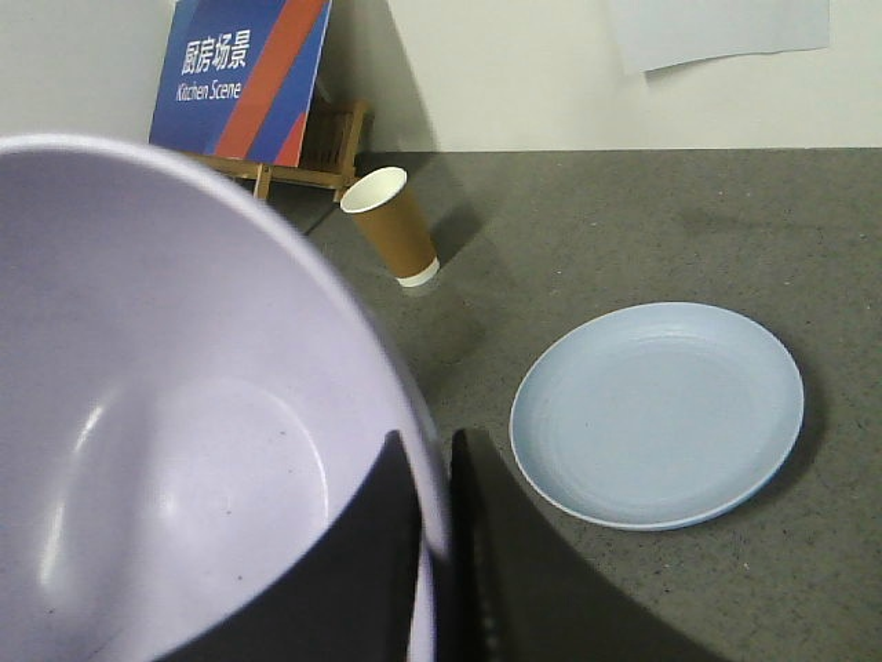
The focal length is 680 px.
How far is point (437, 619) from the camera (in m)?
0.095
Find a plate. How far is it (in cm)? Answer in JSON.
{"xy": [659, 413], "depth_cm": 55.3}
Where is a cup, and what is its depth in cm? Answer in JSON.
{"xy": [381, 203], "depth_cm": 77.1}
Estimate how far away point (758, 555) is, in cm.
44.7
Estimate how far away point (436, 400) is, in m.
0.683
